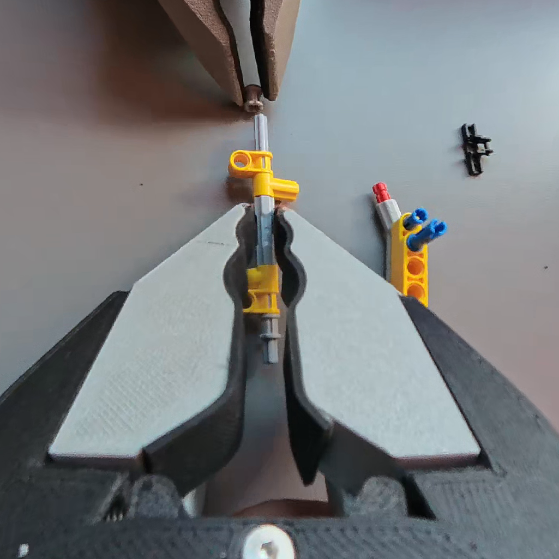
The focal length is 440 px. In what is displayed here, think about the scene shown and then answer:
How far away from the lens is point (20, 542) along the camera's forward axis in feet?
0.18

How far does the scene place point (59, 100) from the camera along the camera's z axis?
0.15 metres

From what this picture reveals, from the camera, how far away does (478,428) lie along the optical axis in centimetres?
7.1

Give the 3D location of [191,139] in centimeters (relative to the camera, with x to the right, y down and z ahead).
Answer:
(-3.3, -5.3, 15.9)

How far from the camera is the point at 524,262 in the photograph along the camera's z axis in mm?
167

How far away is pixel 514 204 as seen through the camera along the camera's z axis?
171 millimetres

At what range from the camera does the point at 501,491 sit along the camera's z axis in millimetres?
63

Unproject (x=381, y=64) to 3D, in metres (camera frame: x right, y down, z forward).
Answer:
(0.041, -0.089, 0.175)

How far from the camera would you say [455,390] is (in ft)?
0.25

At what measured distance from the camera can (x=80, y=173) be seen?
0.496ft

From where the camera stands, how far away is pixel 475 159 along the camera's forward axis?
16.9 cm
